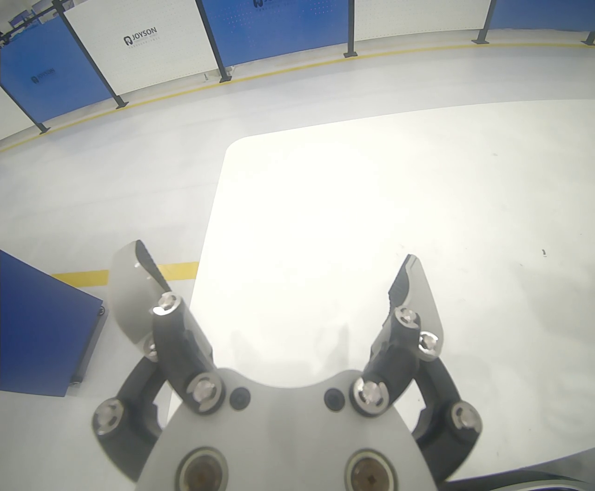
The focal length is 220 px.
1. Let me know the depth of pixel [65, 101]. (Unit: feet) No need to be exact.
The camera is 9 feet from pixel [65, 101].
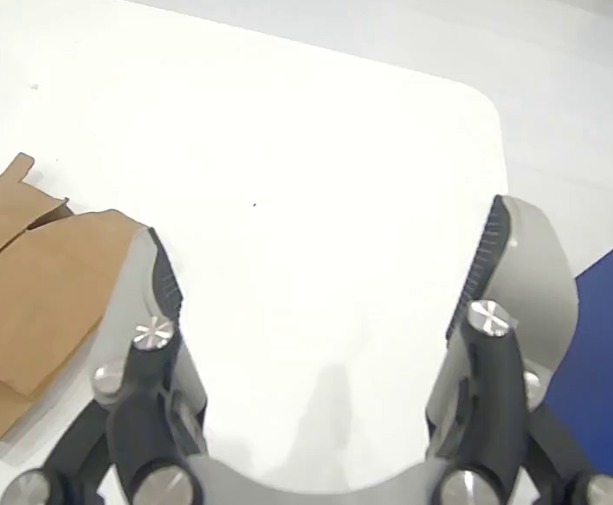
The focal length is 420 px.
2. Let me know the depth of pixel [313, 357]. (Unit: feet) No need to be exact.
The camera is 1 foot from pixel [313, 357].
